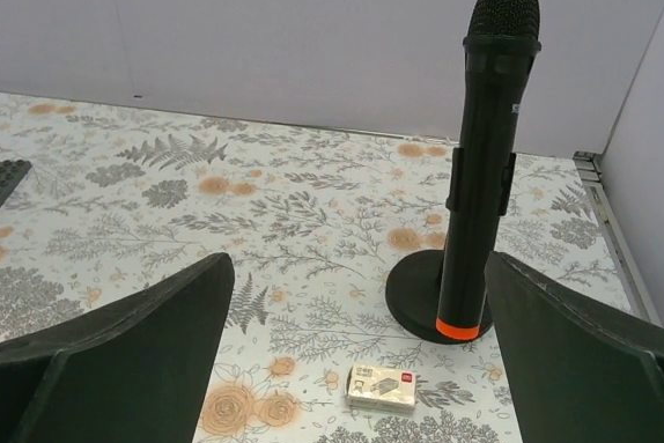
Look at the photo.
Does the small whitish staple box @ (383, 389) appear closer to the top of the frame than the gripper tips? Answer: No.
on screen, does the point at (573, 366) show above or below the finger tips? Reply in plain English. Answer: In the photo, the point at (573, 366) is below the finger tips.
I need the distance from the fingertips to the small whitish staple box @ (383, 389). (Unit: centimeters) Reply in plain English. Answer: It's 25.6 centimetres.
